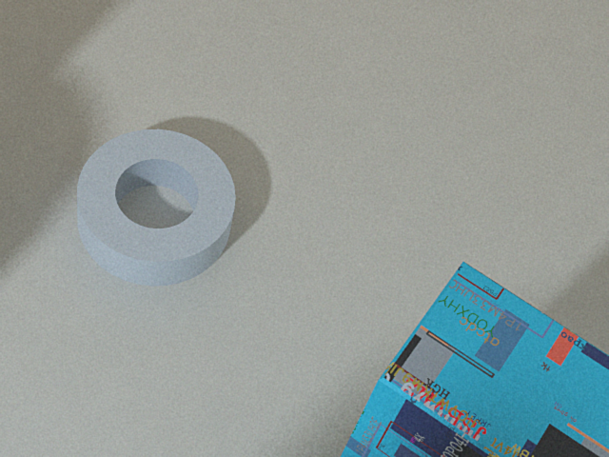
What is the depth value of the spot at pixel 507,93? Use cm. about 54.3 cm
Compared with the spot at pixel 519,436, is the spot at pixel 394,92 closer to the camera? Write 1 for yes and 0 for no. 0
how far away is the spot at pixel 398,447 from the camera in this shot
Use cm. about 28.6 cm
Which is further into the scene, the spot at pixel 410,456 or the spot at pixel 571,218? the spot at pixel 571,218
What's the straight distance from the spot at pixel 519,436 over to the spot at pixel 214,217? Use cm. about 21.9 cm
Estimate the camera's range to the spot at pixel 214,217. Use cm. about 46.3 cm
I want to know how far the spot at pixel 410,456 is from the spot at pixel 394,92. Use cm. about 27.3 cm
